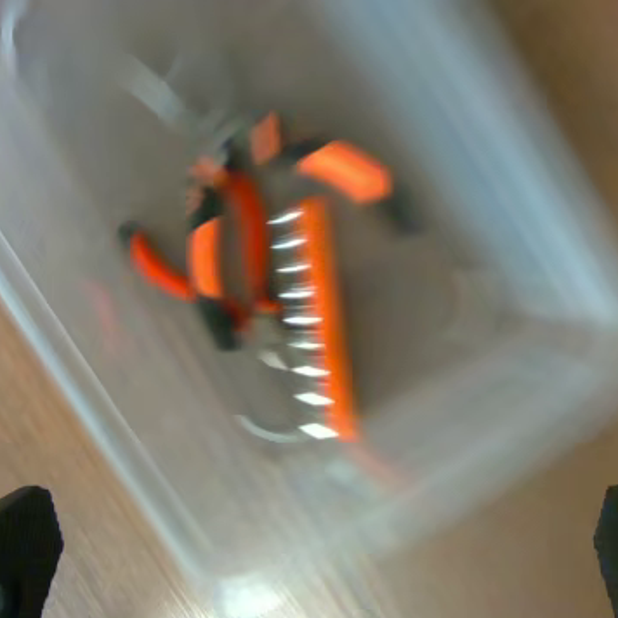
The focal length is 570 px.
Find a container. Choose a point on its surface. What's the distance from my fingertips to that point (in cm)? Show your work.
Where the fingertips would meet: pixel (318, 515), depth ≈ 9.5 cm
Container: pixel (507, 330), depth ≈ 29.3 cm
Ahead = object depth − fingertip depth = 29.3 − 9.5 = 19.8 cm
Right of the fingertips ≈ 9.8 cm
Down from the fingertips ≈ -2.4 cm
Distance = √(ahead² + right² + down²) = √(19.8² + 9.8² + (-2.4)²) = 22.2 cm
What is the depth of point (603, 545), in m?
0.093
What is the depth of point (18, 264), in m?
0.298
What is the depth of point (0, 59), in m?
0.290
